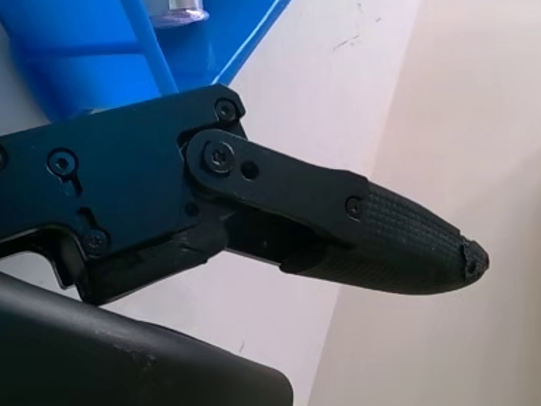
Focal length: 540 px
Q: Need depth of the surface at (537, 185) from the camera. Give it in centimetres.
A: 59.5
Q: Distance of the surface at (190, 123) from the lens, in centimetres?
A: 8.9
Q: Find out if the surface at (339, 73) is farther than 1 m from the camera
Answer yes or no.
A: No
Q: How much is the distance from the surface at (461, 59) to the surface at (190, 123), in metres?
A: 0.696
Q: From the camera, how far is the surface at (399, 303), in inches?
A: 22.4
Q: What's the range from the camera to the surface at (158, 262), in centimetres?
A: 8.5
